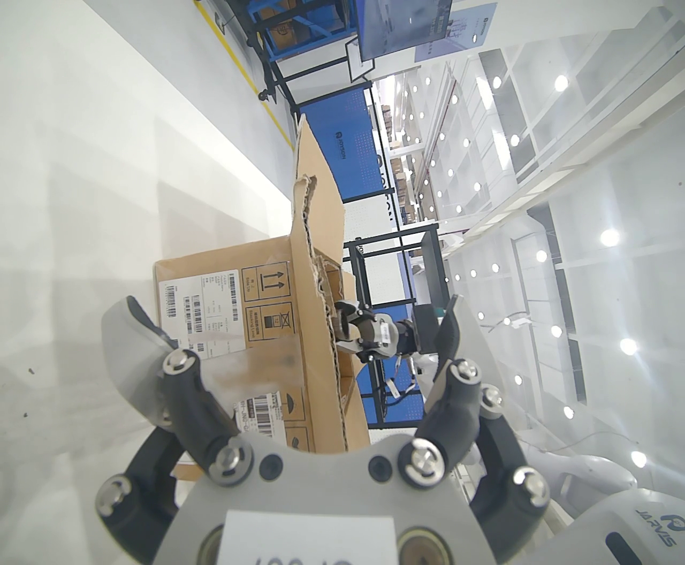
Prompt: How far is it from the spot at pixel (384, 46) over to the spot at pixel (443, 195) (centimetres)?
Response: approx 333.7 cm

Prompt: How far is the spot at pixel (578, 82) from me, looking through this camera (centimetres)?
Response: Around 296.9 cm.

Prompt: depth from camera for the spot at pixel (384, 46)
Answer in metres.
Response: Roughly 2.331 m.

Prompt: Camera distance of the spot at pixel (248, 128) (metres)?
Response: Maybe 2.106 m.

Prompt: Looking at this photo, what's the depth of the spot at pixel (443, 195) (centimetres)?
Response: I'd say 510.4 cm.

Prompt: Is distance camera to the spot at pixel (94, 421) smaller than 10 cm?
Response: No.

